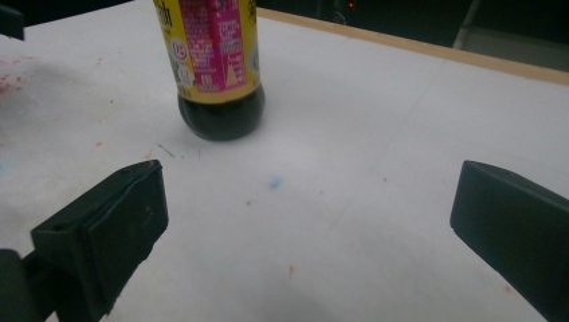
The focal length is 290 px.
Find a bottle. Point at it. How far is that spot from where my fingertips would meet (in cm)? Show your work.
Where the fingertips would meet: pixel (307, 177), depth ≈ 11.2 cm
Bottle: pixel (208, 26), depth ≈ 16.3 cm
Ahead = object depth - fingertip depth = 16.3 - 11.2 = 5.1 cm
Right of the fingertips ≈ -5.1 cm
Down from the fingertips ≈ -8.2 cm
Total distance = sqrt(ahead^2 + right^2 + down^2) = sqrt(5.1^2 + (-5.1)^2 + (-8.2)^2) = 10.9 cm
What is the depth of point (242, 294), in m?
0.138
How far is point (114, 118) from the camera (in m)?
0.243
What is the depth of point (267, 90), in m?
0.279
